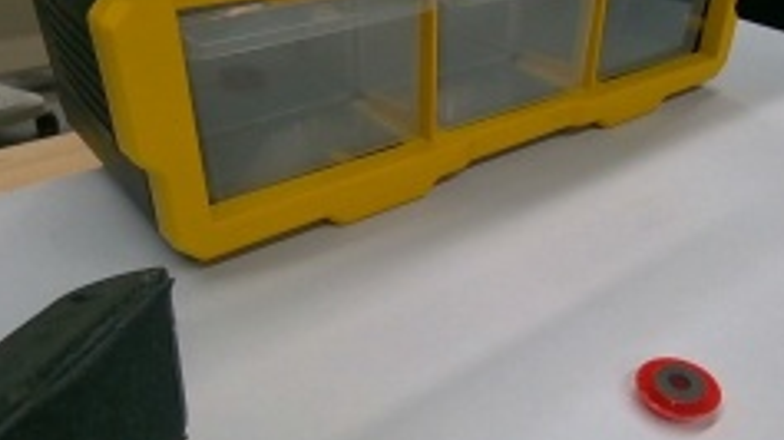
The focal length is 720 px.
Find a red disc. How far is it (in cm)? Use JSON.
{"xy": [676, 388], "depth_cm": 25.1}
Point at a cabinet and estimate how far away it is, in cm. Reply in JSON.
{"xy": [411, 38], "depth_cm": 33.0}
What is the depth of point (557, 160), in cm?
40.5
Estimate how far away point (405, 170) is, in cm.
34.7
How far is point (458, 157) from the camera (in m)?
0.37
